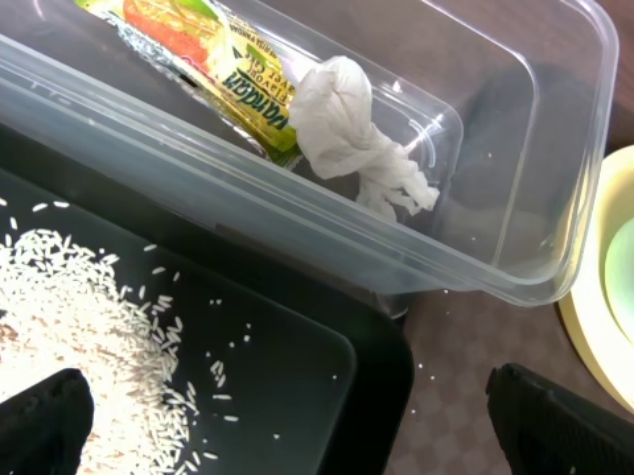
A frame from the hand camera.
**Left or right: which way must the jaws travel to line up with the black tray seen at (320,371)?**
right

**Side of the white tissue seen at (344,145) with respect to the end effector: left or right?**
right

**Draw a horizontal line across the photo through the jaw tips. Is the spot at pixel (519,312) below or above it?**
above

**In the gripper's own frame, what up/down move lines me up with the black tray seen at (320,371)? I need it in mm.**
down 82 mm

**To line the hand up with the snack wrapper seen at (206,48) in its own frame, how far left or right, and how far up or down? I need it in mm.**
left 42 mm, up 63 mm

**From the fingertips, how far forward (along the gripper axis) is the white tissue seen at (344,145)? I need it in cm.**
approx. 12.3 cm

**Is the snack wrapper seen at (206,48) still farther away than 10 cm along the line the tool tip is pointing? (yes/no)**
yes

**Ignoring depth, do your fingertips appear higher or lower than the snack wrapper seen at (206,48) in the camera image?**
lower

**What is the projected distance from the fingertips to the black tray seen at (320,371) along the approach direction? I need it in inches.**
approx. 3.7 in

